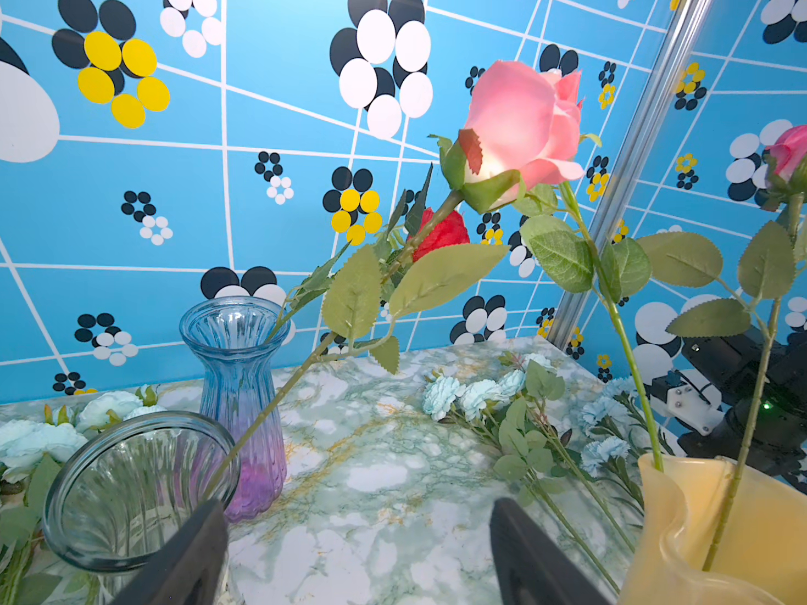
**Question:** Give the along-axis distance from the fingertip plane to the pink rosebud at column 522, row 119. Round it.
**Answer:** 4 inches along the approach axis.

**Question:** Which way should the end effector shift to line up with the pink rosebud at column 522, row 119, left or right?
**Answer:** right

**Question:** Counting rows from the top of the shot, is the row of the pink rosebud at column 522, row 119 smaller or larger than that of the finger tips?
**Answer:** The row number is smaller for the pink rosebud at column 522, row 119.

